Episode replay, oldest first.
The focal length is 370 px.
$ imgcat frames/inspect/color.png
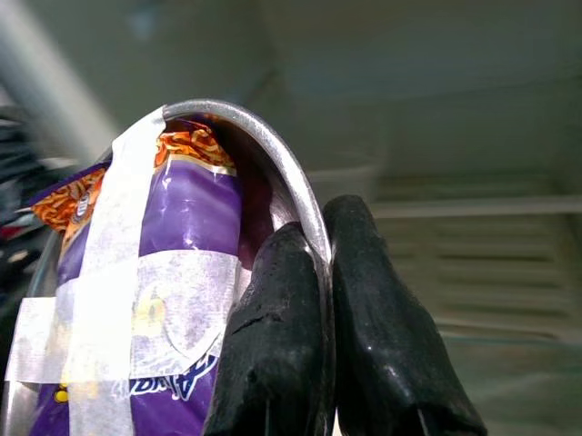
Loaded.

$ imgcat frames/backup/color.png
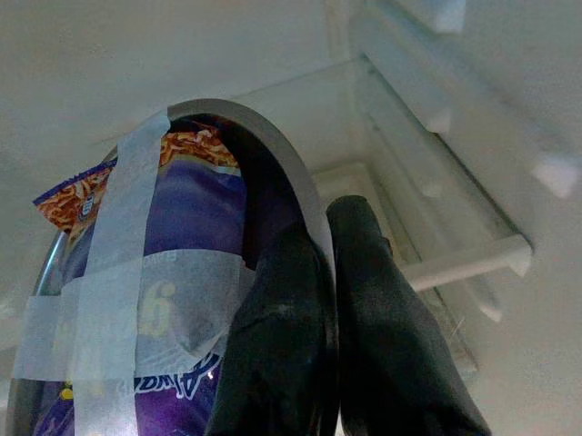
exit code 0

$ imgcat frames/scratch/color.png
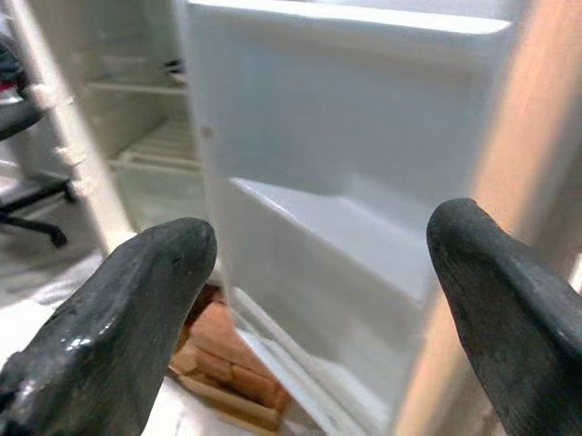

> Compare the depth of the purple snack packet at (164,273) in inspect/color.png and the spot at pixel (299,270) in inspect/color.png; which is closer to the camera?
The spot at pixel (299,270) in inspect/color.png.
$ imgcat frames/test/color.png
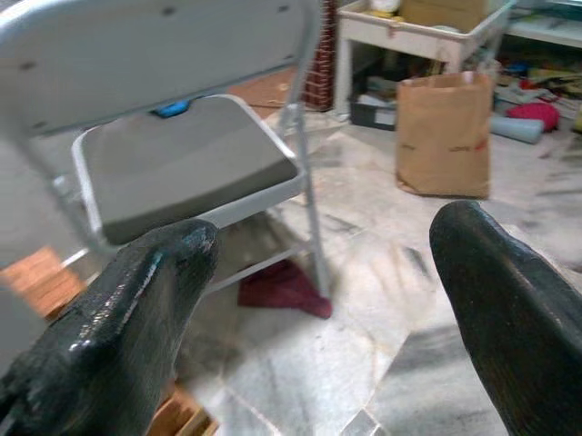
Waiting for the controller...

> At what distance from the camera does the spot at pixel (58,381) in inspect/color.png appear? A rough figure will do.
Around 12 centimetres.
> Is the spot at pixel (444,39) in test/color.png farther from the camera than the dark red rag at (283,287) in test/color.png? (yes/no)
Yes.
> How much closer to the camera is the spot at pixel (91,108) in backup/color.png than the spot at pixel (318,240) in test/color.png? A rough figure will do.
52 centimetres.
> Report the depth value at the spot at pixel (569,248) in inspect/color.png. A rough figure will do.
Around 42 centimetres.
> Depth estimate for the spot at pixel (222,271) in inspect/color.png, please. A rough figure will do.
Around 11 centimetres.
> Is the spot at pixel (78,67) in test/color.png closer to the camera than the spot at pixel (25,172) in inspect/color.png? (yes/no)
No.
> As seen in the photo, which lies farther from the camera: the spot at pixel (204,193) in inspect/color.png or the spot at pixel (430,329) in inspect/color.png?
The spot at pixel (204,193) in inspect/color.png.
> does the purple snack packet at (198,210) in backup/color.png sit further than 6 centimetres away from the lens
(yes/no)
Yes.
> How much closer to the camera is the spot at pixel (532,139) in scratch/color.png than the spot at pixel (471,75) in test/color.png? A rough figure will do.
92 centimetres.
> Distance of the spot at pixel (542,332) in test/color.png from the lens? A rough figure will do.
Around 6 centimetres.
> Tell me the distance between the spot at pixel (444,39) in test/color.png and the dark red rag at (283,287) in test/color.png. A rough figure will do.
Around 93 centimetres.
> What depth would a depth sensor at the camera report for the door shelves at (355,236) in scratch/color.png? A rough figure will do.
Around 38 centimetres.
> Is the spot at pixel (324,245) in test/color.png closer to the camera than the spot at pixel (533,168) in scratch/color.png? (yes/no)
No.
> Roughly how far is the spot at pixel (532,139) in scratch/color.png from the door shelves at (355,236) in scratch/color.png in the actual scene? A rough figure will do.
Around 20 centimetres.
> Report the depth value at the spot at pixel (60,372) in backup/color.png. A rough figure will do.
Around 12 centimetres.
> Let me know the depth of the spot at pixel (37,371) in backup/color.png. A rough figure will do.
Around 13 centimetres.
